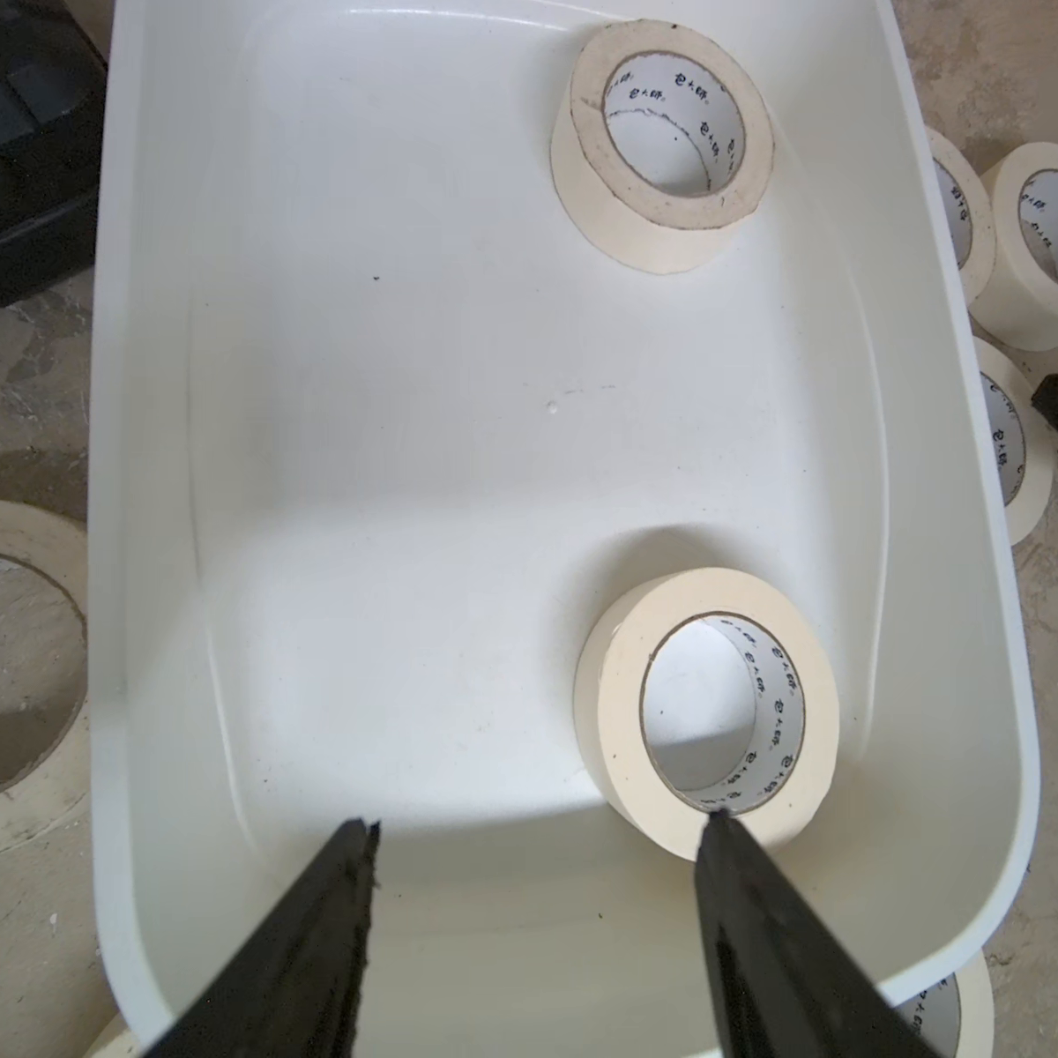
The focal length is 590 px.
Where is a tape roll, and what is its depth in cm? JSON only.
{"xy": [663, 126], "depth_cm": 35.0}
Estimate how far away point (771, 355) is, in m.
0.339
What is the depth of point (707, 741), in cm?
29.2
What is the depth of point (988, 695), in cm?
24.2
